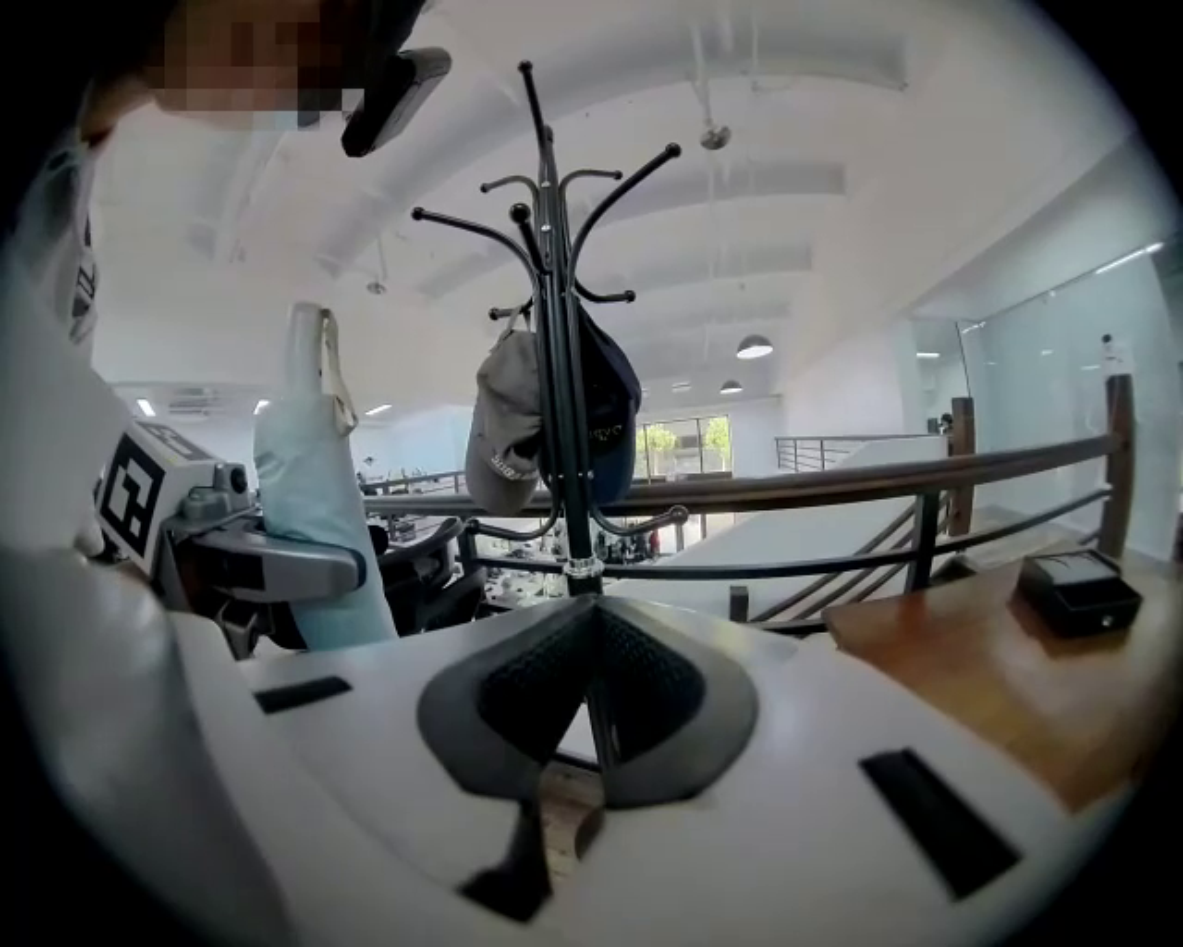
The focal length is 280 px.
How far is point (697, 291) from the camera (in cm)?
345.1
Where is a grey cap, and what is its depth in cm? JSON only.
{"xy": [507, 415], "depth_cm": 36.7}
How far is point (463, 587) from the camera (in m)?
0.556
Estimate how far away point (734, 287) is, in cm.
330.6
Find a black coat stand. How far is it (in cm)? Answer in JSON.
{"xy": [548, 254], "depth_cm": 33.6}
